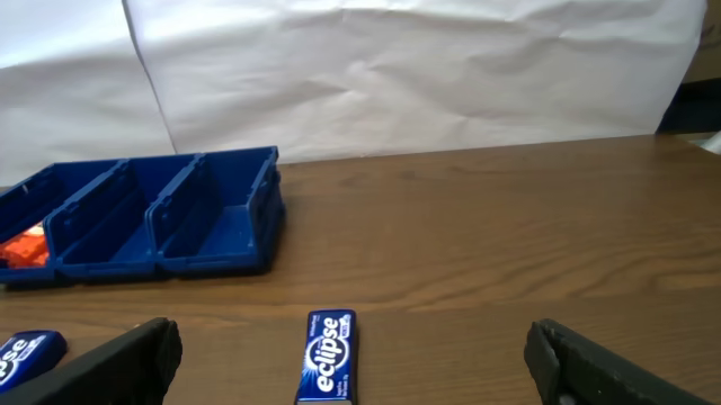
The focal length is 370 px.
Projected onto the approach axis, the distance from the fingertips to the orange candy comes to 233 millimeters.
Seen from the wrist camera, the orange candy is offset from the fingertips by 351 millimeters left.
